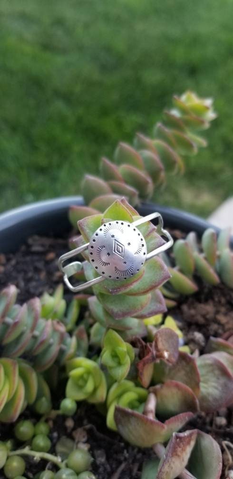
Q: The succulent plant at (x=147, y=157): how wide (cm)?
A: It's about 3.2 centimetres across.
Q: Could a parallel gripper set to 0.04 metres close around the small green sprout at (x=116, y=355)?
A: Yes
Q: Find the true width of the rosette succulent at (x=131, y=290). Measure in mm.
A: My estimate is 38 millimetres.
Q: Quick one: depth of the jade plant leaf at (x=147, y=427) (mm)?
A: It's about 329 millimetres away.
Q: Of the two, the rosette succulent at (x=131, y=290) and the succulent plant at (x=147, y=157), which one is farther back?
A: The succulent plant is further away.
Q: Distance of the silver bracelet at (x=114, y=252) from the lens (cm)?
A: Looks like 30.1 centimetres.
